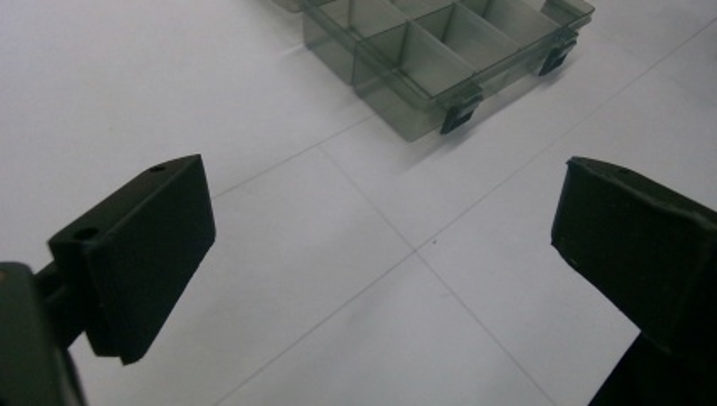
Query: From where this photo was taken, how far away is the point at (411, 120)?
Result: 22.8 centimeters
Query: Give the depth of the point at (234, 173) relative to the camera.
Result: 22.0 centimeters
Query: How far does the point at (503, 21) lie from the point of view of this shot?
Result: 30.3 centimeters
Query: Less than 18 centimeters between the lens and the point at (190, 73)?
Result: no
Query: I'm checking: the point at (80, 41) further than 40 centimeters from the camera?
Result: no
